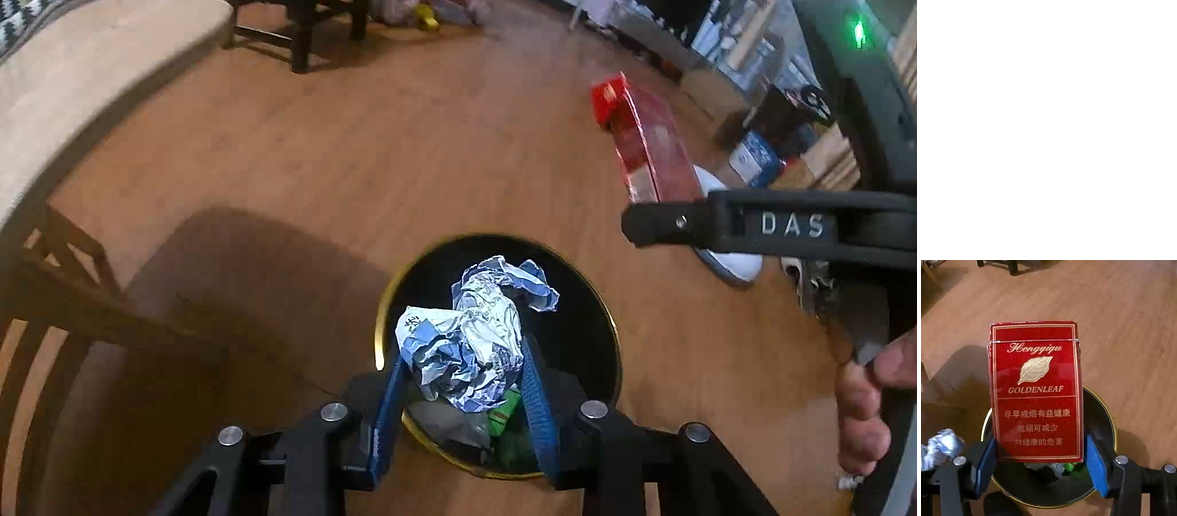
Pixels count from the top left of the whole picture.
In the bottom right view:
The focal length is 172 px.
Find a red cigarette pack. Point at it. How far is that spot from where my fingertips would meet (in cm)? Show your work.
Where the fingertips would meet: at (1042, 432), depth ≈ 12.9 cm
Red cigarette pack: at (1036, 391), depth ≈ 10.3 cm
Ahead = object depth − fingertip depth = 10.3 − 12.9 = -2.6 cm
Right of the fingertips ≈ -0.4 cm
Down from the fingertips ≈ -3.2 cm
Distance = √(ahead² + right² + down²) = √((-2.6)² + (-0.4)² + (-3.2)²) = 4.1 cm
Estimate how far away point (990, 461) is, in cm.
8.8
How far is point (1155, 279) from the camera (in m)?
0.794
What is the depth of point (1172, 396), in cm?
52.3
